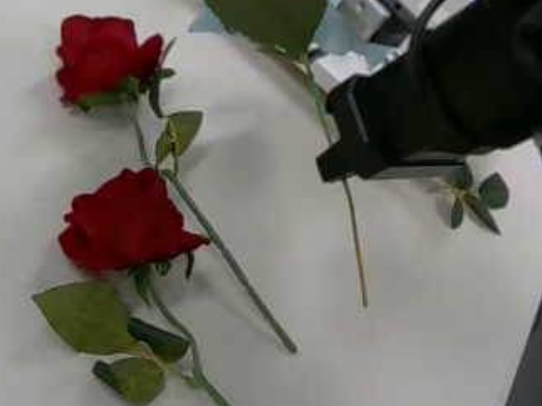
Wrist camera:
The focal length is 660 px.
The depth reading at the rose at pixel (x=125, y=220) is 0.429 m.
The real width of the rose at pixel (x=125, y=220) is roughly 0.074 m.
